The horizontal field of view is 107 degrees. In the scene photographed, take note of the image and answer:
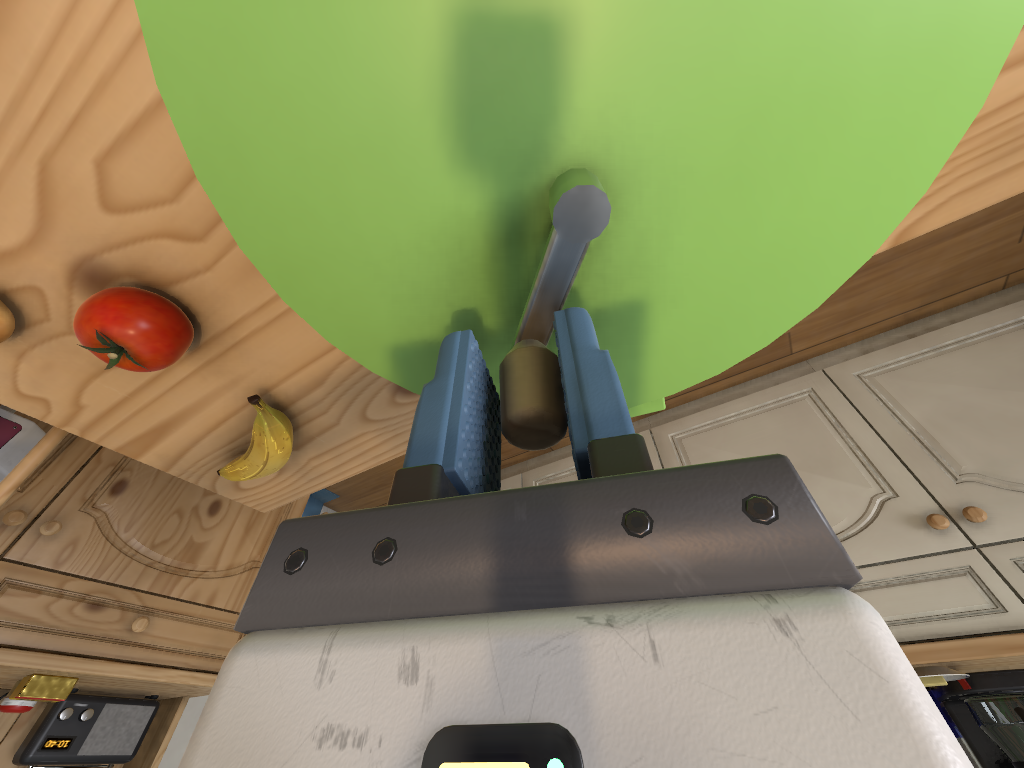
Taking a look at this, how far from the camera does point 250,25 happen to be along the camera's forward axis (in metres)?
0.09

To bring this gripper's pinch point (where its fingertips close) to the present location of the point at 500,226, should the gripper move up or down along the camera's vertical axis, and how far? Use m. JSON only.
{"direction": "up", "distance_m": 0.043}

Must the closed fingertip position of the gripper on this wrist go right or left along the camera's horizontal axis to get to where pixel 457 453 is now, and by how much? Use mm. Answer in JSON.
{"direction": "left", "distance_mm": 17}

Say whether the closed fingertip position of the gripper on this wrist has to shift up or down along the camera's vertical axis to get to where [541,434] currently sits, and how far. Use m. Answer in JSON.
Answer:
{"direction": "down", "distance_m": 0.022}

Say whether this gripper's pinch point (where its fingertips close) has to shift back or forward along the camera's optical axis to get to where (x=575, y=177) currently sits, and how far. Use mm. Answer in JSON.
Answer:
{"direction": "back", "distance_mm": 29}

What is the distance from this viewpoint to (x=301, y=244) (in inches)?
5.07

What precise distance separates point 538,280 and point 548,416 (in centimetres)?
4.3

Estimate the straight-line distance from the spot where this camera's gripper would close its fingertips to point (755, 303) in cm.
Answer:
9.5

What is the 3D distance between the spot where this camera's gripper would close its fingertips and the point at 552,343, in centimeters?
2.7

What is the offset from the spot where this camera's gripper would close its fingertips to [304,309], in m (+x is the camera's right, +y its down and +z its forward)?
(-0.088, -0.023, 0.020)

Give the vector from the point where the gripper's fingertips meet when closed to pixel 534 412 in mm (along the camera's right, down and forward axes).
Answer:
(2, 15, -26)

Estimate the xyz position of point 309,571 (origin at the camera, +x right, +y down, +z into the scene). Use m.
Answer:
(-0.036, 0.033, 0.067)

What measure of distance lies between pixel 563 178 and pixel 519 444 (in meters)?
0.08

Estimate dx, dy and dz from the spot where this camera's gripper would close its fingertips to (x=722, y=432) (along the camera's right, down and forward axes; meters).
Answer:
(0.742, 0.179, 1.207)

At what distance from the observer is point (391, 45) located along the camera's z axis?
8.9 cm

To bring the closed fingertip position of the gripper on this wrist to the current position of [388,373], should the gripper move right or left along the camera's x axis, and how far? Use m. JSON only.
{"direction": "left", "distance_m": 0.062}

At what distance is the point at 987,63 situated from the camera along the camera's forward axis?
0.10 metres

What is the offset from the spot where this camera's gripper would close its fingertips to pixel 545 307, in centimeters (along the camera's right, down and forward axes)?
(0.7, -1.8, -0.7)

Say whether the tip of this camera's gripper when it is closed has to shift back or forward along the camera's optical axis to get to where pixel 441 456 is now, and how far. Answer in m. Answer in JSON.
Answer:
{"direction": "back", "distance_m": 0.045}
